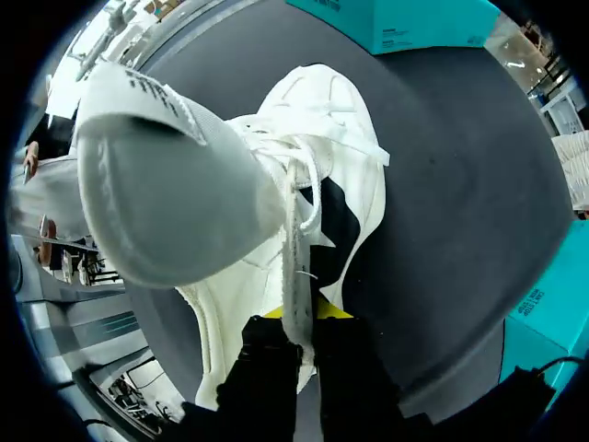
Q: Is the point at 402,294 nearer the camera than the point at 220,81, or is it the reverse? Return JSON.
A: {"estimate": "point at 402,294"}
Q: Along the viewing direction, how far away is the point at 387,275 (centimeters)? Return JSON.
A: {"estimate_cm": 17.5}
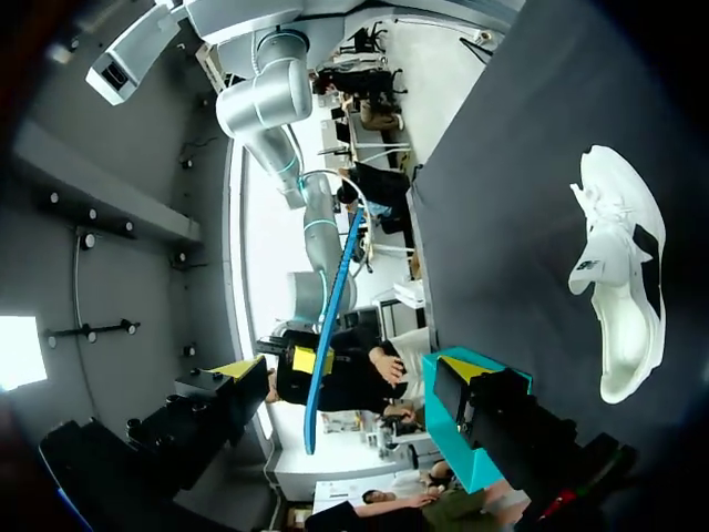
Q: Is the point at 517,208 nearer the camera than the point at 377,296, or is it the reverse? Return JSON.
A: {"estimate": "point at 517,208"}
Q: Along the viewing direction, how far away is the point at 244,345 (centimeters)? Return JSON.
A: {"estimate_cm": 278.9}
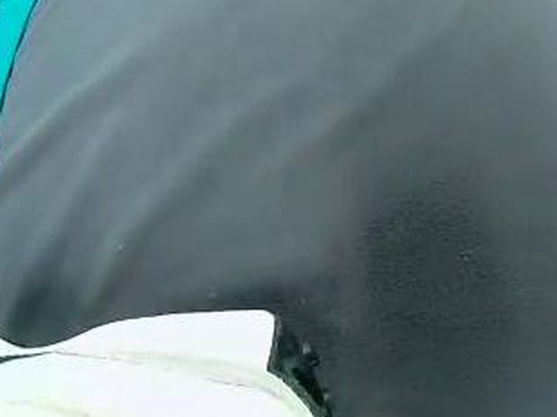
Q: Is the point at 490,69 nearer the camera than the point at 78,301, or is it the reverse? Return JSON.
A: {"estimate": "point at 490,69"}
Q: Along the viewing direction, how far away is the point at 58,20 (centimeters)? Return JSON.
A: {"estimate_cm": 28.9}
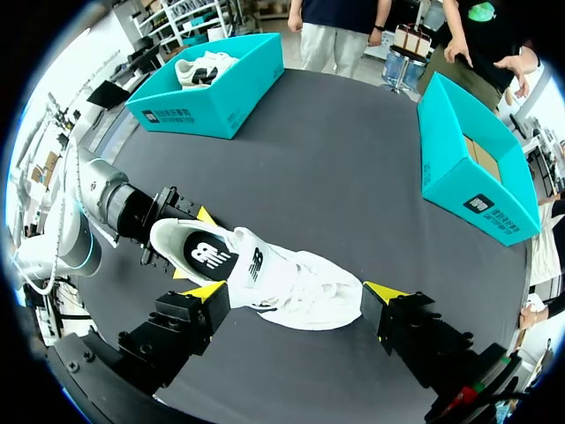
Q: Is the dark insole at 210,258 nearer the camera than the point at 356,234, or is it the reverse? Return JSON.
A: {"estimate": "dark insole at 210,258"}
Q: Along the viewing direction, how far away is the point at 299,255 (centimeters)? Return JSON.
A: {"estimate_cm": 26.5}
